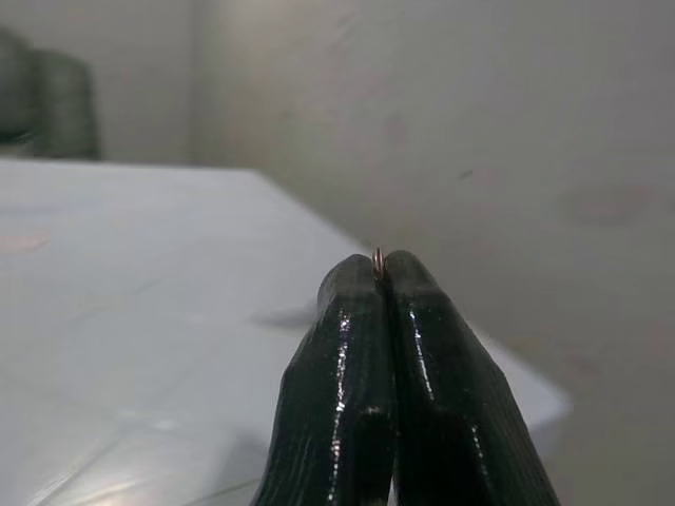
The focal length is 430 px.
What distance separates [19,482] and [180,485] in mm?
80

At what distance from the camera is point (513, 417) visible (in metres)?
0.06

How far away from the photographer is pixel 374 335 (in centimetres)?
6.7

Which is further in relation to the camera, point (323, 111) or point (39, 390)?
point (323, 111)

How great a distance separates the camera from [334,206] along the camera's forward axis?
0.92m

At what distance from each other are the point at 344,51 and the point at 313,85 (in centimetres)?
11.5

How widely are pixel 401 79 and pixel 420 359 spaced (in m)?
0.81

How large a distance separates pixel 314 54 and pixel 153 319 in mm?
754

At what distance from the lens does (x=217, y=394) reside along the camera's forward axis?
29.5cm

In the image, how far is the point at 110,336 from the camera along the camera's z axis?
0.34m

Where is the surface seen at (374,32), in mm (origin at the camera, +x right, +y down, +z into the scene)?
(78, -408, 815)

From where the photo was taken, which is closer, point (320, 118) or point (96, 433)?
point (96, 433)

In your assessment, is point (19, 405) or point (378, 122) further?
point (378, 122)

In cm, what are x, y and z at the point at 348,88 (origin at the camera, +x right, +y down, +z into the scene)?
(2.8, -31.8, 86.4)

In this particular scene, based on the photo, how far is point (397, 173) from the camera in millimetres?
809

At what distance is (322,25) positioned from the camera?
90.8 cm

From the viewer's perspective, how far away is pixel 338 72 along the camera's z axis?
88.2 cm

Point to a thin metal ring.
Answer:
(378, 256)
